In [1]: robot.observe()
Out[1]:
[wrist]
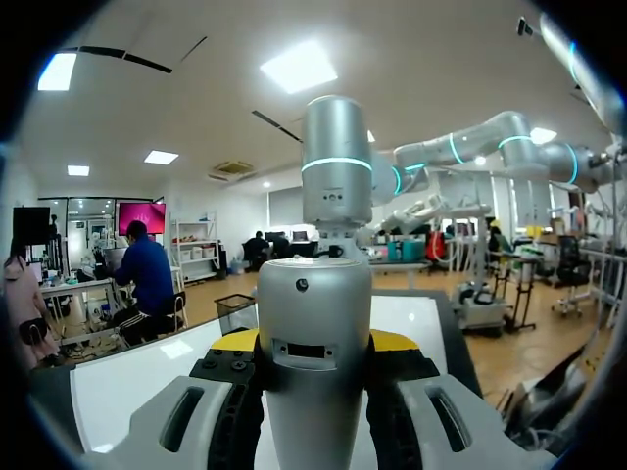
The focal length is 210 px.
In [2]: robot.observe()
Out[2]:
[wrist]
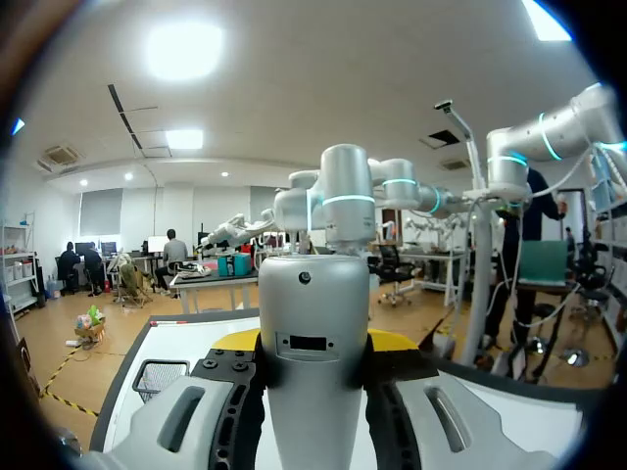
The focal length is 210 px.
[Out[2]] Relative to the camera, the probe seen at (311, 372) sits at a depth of 7 centimetres.
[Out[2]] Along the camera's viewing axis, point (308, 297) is 7 centimetres out.
